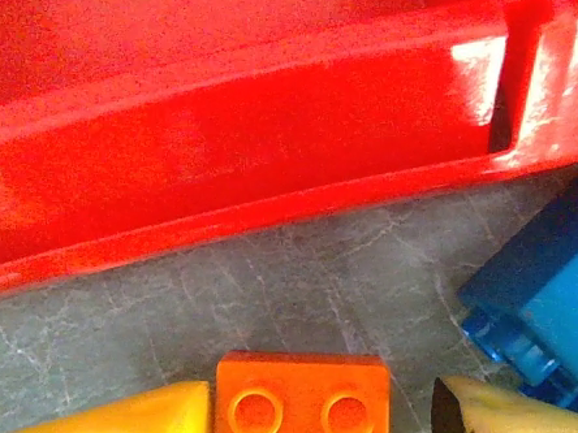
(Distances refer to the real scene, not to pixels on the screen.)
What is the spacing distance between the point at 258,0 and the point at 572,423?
9.2cm

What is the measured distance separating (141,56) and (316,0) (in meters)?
0.037

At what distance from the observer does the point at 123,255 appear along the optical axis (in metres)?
0.073

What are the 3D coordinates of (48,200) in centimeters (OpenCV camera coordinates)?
(-3.1, -0.2, 6.7)

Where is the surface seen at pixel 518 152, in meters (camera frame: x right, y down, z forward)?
(0.031, -0.009, 0.068)

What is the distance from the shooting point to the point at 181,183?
0.224ft

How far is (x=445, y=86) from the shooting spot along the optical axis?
0.207 feet

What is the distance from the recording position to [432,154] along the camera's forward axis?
69 mm

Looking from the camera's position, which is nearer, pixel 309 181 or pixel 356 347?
pixel 309 181

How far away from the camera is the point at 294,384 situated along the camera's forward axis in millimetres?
92

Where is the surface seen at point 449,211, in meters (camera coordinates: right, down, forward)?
(0.033, -0.001, 0.103)

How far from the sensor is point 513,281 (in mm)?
81

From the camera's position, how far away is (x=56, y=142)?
62 mm

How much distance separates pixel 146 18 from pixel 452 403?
0.301 feet

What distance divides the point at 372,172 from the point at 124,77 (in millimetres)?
34

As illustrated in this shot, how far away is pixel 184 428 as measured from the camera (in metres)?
0.082

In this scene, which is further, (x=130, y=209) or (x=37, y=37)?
(x=37, y=37)

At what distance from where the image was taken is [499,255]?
99 millimetres

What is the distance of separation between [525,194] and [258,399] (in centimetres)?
6.6

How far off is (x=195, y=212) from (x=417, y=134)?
0.032 meters
